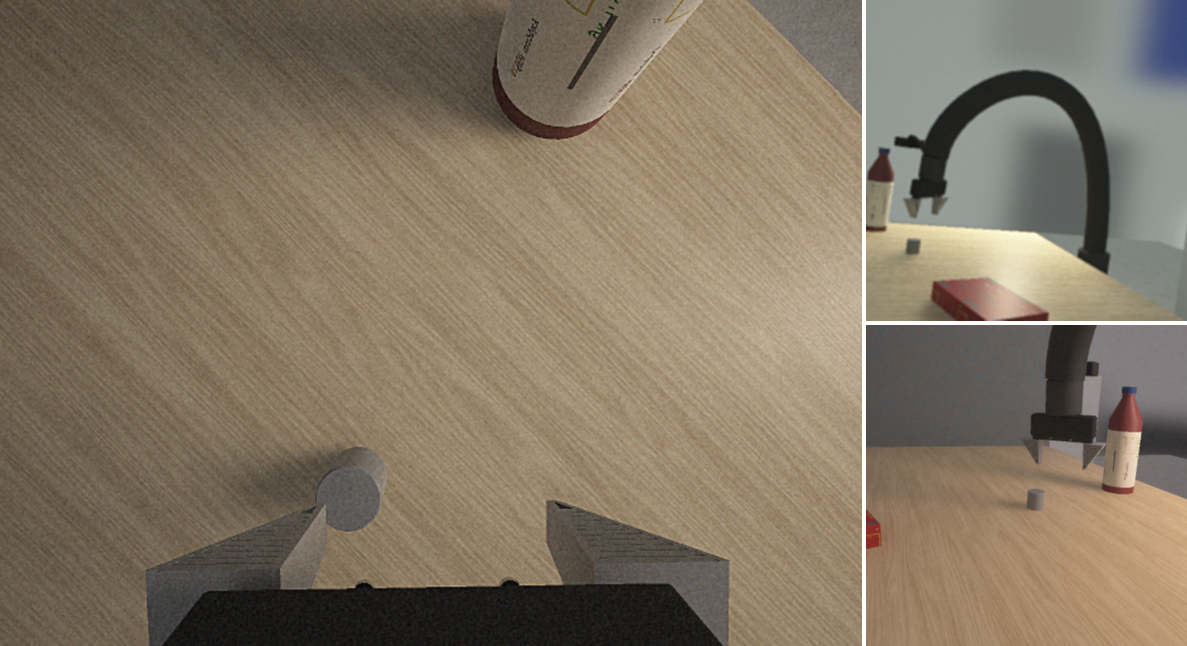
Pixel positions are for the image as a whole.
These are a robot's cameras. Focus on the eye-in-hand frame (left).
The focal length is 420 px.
Operator: Which of point (140, 402) or the cylinder near (354, 488) is the shorter distance from the camera?
[a] point (140, 402) [b] the cylinder near (354, 488)
Robot: b
Operator: So how far away from us is point (338, 490) in this picture?
[a] 0.130 m [b] 0.086 m [c] 0.197 m
Robot: c
Operator: depth from camera for point (474, 239)
[a] 0.067 m [b] 0.125 m [c] 0.231 m [d] 0.427 m
Robot: c
Operator: Check whether the distance from the camera to point (819, 254) is below 0.5 m.
[a] Yes [b] No
Robot: a
Operator: the depth at point (155, 450)?
[a] 0.227 m [b] 0.380 m
Robot: a
Operator: I want to know how far the cylinder near (354, 488) is from point (155, 450).
[a] 0.244 m [b] 0.513 m [c] 0.116 m
Robot: c
